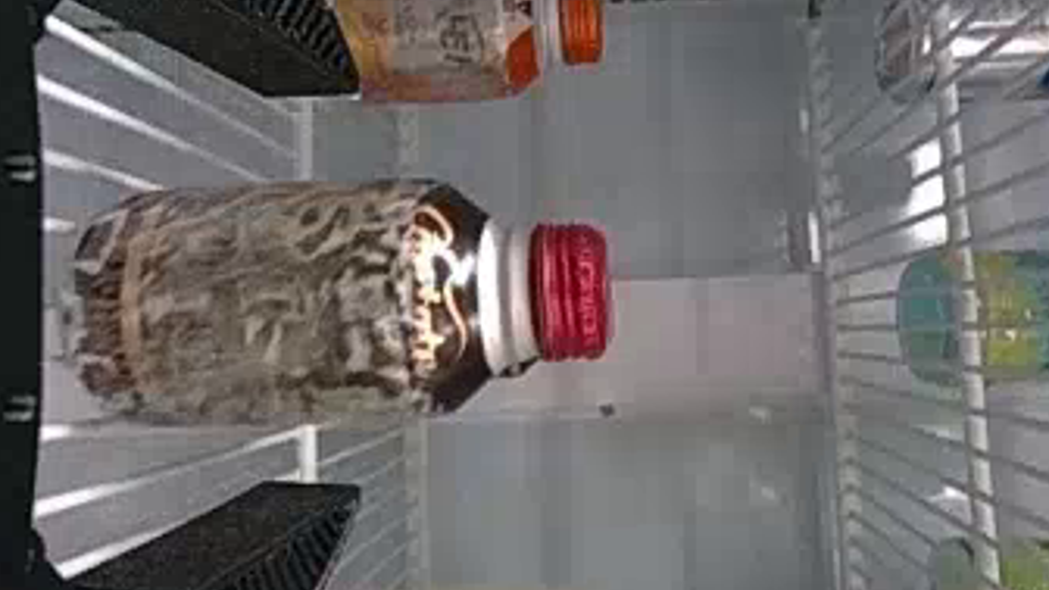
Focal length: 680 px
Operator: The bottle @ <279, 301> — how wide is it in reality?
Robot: 2.3 inches
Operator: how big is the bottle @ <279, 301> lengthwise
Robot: 5.2 inches
